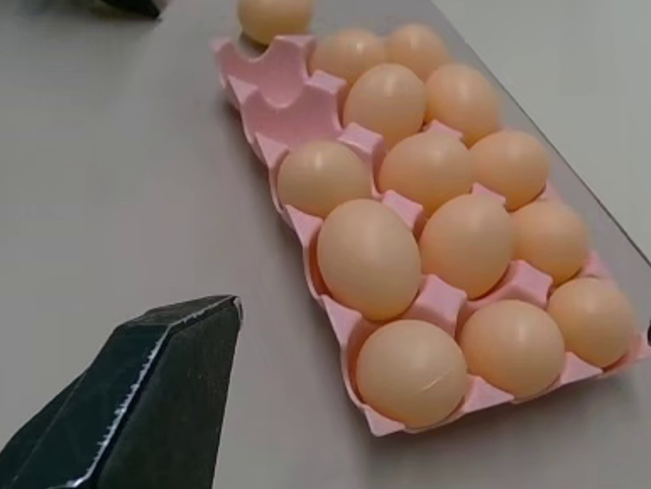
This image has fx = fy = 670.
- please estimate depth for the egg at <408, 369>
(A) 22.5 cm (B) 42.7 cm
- A
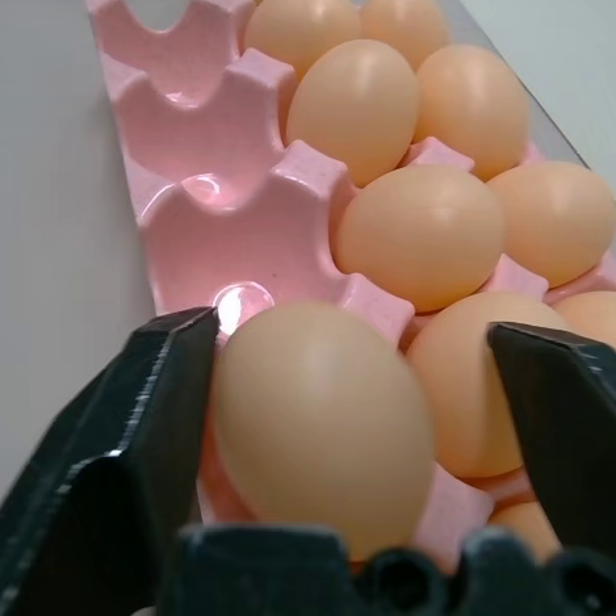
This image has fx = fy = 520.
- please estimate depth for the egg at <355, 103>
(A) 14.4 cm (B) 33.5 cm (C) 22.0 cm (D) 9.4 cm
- A
